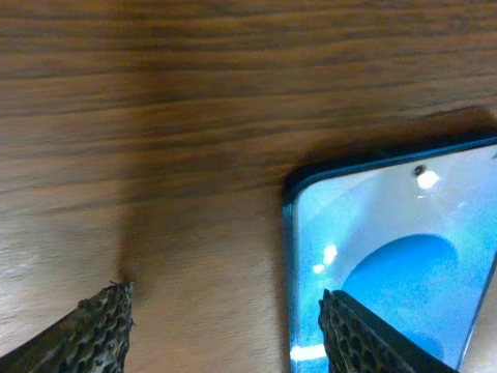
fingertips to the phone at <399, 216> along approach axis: 1.2 cm
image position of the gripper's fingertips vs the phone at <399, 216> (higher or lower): lower
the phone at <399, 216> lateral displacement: 4.8 cm to the right
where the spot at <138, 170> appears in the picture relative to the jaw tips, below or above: above
